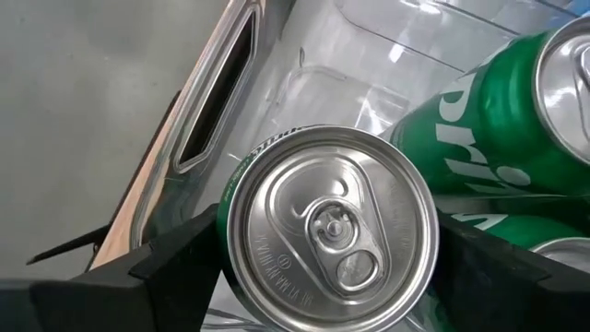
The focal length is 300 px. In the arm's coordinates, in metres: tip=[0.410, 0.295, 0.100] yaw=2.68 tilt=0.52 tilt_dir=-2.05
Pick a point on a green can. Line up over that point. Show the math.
Green can: at (329, 229)
Going straight down, the gripper lands at: (324, 220)
Error right in the picture ≈ -0.001 m
Error up in the picture ≈ -0.002 m
Picture right, in the arm's axes = (cos(yaw), sin(yaw)) = (cos(2.68), sin(2.68)) = (-0.895, 0.445)
Picture up, in the arm's axes = (-sin(yaw), cos(yaw)) = (-0.445, -0.895)
Move = error right · picture right + error up · picture up = -0.001 · (-0.895, 0.445) + (-0.002) · (-0.445, -0.895) = (0.002, 0.001) m
Target = tip + move = (0.410, 0.295) + (0.002, 0.001) = (0.412, 0.296) m
Length of the move = √(0.002² + 0.001²) = 0.002 m
Lined up before moving (within 0.02 m)? 0.002 < 0.02, so yes
